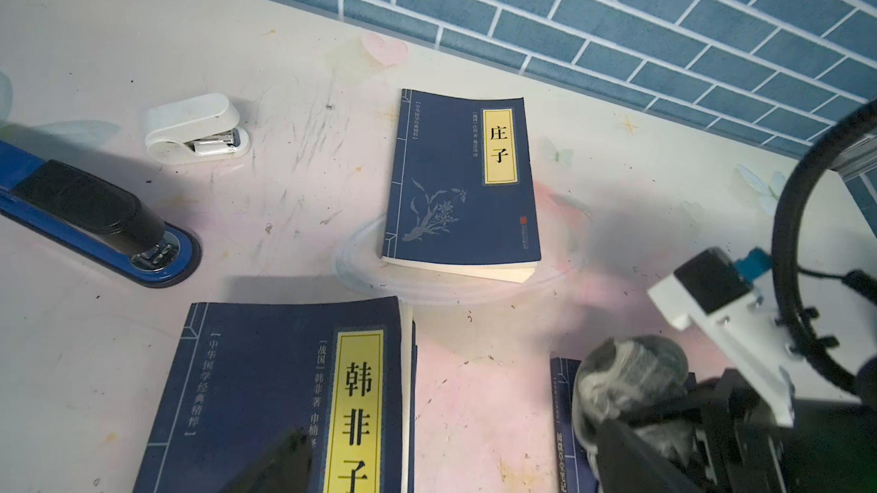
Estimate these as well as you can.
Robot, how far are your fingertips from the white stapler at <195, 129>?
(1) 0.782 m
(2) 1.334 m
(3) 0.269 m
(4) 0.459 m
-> 3
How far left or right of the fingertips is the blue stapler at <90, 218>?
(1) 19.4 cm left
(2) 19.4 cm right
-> 1
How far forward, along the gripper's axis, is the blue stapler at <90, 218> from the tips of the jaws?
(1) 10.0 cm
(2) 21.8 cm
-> 1
